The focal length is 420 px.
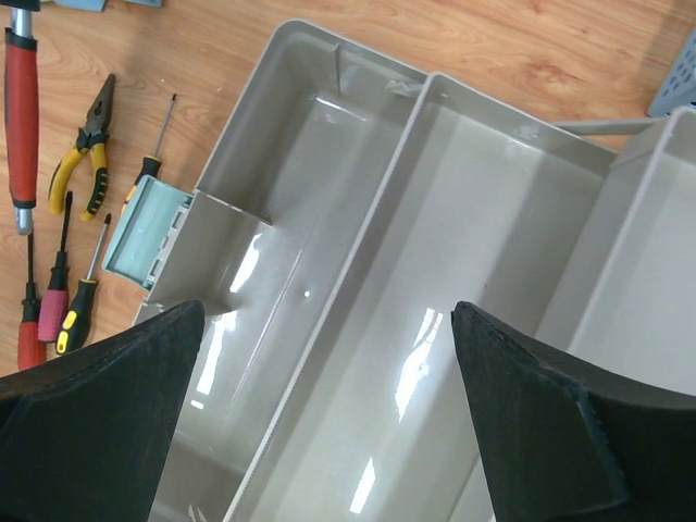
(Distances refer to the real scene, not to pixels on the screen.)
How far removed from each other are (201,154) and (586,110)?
1.342 feet

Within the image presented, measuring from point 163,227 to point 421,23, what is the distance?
1.105ft

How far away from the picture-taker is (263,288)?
44.4 centimetres

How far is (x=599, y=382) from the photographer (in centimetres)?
7.9

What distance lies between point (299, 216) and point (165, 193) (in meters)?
0.136

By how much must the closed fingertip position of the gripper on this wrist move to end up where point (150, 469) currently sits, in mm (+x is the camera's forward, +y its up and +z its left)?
(-39, -36, 45)

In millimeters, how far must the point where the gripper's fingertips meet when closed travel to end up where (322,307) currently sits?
292

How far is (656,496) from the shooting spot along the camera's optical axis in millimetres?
58

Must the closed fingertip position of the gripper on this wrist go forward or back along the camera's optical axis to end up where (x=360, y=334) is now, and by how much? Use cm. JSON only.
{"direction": "forward", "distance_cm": 16.7}

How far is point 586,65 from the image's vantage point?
0.437 m

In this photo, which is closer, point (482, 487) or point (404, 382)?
point (482, 487)

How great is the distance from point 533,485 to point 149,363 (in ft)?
0.313

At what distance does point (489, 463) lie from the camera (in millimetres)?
115

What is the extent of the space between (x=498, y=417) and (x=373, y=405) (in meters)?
0.217

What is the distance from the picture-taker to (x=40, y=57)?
0.466 meters

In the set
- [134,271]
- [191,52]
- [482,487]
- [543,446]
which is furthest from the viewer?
[191,52]

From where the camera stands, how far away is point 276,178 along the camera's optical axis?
1.467 ft

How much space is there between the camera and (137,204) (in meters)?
0.357

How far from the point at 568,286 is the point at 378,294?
0.128m

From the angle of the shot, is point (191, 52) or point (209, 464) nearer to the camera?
point (209, 464)

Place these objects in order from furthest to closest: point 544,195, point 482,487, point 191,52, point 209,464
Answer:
point 191,52 → point 209,464 → point 544,195 → point 482,487

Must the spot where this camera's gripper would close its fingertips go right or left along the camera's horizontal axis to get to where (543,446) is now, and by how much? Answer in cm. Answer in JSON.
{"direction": "right", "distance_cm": 4.6}

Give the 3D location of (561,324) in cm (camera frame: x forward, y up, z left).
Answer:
(22.3, -3.5, -11.5)

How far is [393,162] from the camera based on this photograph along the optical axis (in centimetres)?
27.7

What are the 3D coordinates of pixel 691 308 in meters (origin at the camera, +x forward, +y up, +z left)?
(0.241, -0.029, -0.199)

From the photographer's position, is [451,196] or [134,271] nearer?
[451,196]

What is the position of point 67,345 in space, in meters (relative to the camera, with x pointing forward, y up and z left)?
(0.434, -0.090, 0.287)
